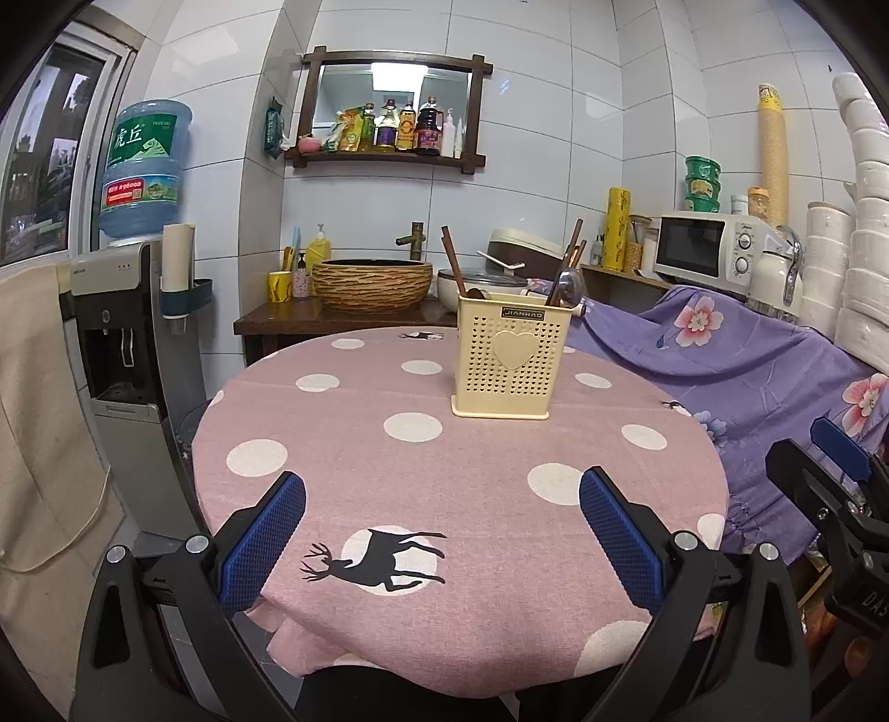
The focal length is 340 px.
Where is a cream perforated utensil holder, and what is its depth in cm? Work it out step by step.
Pixel: (510, 339)
Edge pixels: (459, 353), (560, 361)
Apparent size = √((560 - 459)² + (361 - 353)²) = 101 px
True size ≈ 13.0 cm
Distance from the camera = focal length × true size / apparent size = 340 × 13.0 / 101 = 43.8 cm
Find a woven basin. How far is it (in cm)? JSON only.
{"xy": [362, 284], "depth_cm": 88.4}
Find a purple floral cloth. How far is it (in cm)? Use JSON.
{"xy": [711, 374], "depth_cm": 64.1}
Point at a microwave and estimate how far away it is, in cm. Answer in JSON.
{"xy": [702, 249], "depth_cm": 81.2}
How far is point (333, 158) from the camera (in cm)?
104.7
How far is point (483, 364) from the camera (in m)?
0.418
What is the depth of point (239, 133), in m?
0.668
